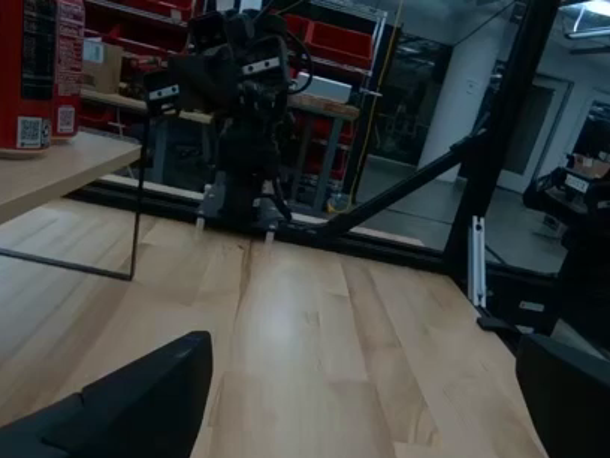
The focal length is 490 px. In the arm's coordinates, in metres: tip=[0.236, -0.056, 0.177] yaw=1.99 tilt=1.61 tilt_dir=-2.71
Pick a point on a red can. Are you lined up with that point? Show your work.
Red can: at (12, 24)
Where the gripper would land if lowered vertically: below the picture
Offset right in the picture ≈ -0.222 m
Offset up in the picture ≈ 0.222 m
Picture right, in the arm's axes = (cos(yaw), sin(yaw)) = (cos(1.99), sin(1.99)) = (-0.407, 0.913)
Picture up, in the arm's axes = (-sin(yaw), cos(yaw)) = (-0.913, -0.407)
Move = offset right × picture right + offset up × picture up = -0.222 × (-0.407, 0.913) + 0.222 × (-0.913, -0.407) = (-0.112, -0.293) m
Target = tip + move = (0.236, -0.056) + (-0.112, -0.293) = (0.124, -0.349) m
Length of the move = √((-0.112)² + (-0.293)²) = 0.314 m
Lined up (within 0.02 m)? 0.314 ≥ 0.02, so no
